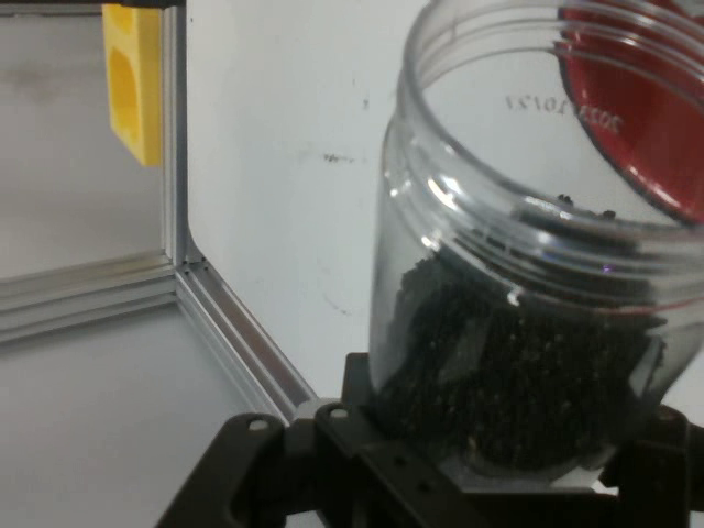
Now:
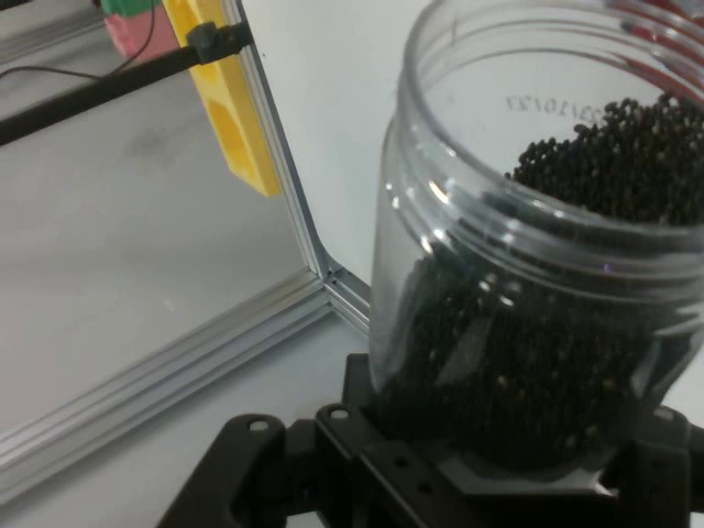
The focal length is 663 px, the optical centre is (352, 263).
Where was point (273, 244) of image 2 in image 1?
[131, 218]
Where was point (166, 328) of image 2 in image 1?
out of view
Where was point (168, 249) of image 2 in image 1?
[13, 188]
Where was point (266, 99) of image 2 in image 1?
[176, 67]
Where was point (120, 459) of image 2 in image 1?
out of view
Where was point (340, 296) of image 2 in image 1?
[189, 288]
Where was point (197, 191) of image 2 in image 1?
[64, 140]
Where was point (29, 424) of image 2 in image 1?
out of view
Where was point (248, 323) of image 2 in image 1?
[80, 288]
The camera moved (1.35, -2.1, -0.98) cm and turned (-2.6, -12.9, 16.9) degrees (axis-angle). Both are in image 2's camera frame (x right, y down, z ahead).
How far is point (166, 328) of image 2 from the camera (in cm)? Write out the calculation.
Same point in image 1: out of view, so can't triangulate
Depth ≈ 109.5 cm
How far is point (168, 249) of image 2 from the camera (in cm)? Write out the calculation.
Same point in image 1: (13, 188)
Lens distortion: small
Without the rotation = (13, 188) rotated by (2.6, 12.9, -16.9) degrees = (171, 238)
Shift in y = 238 − 249 = -11 px
Pixels from centre = 238 − 263 = -25 px
Depth = (focal length × move down − pixels from centre × move ahead) ÷ shift = (663 × (-2.1) − (-25) × (-0.98)) ÷ (-11) = (-1392.3 − 24.5) ÷ (-11) = -1416.8 ÷ (-11) = 128.8 cm
